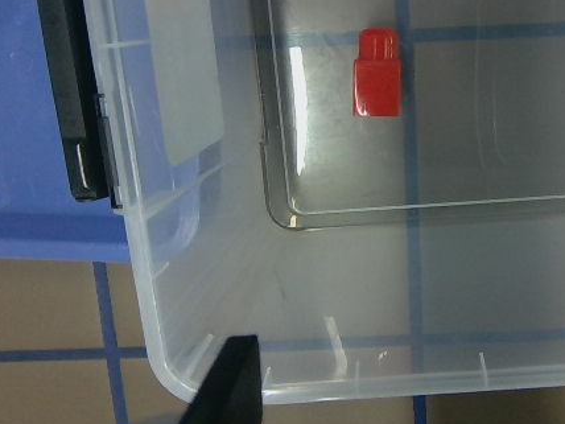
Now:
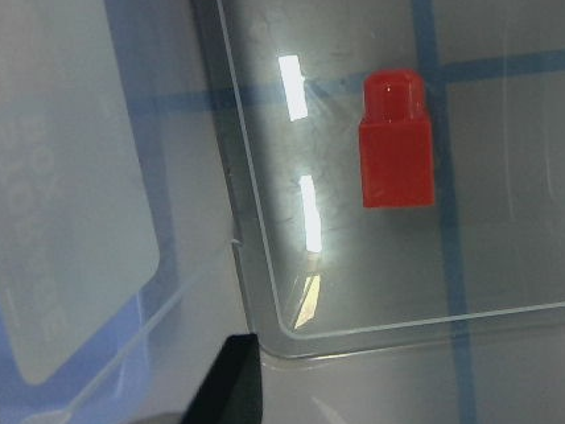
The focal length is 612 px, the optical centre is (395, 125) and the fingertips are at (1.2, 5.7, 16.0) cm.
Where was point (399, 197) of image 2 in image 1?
[377, 111]
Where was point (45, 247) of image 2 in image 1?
[178, 95]
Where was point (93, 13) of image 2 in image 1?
out of view
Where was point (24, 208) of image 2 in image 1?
[171, 71]
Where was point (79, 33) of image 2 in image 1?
out of view
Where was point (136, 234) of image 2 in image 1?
[213, 112]
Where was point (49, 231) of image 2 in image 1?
[179, 88]
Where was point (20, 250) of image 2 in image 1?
[169, 92]
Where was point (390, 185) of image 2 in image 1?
[371, 102]
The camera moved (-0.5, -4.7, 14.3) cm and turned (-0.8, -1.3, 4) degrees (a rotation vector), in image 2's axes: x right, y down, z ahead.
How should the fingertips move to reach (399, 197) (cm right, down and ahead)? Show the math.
In image 1: (377, 111)
Lens distortion: small
Without the rotation = (377, 111) rotated by (0.8, 1.3, -4) degrees = (390, 103)
Shift in y = 103 - 197 = -94 px
Pixels from centre = 103 - 125 = -22 px
Depth = (focal length · move down - pixels from centre · move ahead) / shift = (612 · (-4.7) - (-22) · 14.3) / (-94) = (-2876.4 - (-314.6)) / (-94) = -2561.8 / (-94) = 27.3 cm
Right of the camera = (x - centre x) · depth / focal length = (399 - 395) · 27.3 / 612 = 0.2 cm
Down from the camera = (y - centre y) · depth / focal length = (197 - 125) · 27.3 / 612 = 3.2 cm
Offset = (right, down, depth) - fingertips = (0.2, 3.2, 27.3) - (1.2, 5.7, 16.0) = (-1.0, -2.5, 11.3) cm
Would the fingertips close on that exact spot? no
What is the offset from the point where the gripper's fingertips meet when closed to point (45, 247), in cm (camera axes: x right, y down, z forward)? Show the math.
In image 1: (178, 95)
Lens distortion: small
Without the rotation = (178, 95) rotated by (0.8, 1.3, -4) degrees = (192, 101)
Shift in x = 192 - 45 = 147 px
Pixels from centre = 192 - 395 = -203 px
Depth = (focal length · move right - pixels from centre · move ahead) / shift = (612 · (-0.5) - (-203) · 14.3) / 147 = (-306 - (-2902.9)) / 147 = 2596.9 / 147 = 17.7 cm
Right of the camera = (x - centre x) · depth / focal length = (45 - 395) · 17.7 / 612 = -10.1 cm
Down from the camera = (y - centre y) · depth / focal length = (247 - 125) · 17.7 / 612 = 3.5 cm
Offset = (right, down, depth) - fingertips = (-10.1, 3.5, 17.7) - (1.2, 5.7, 16.0) = (-11.3, -2.2, 1.7) cm
Would the fingertips close on that exact spot? no
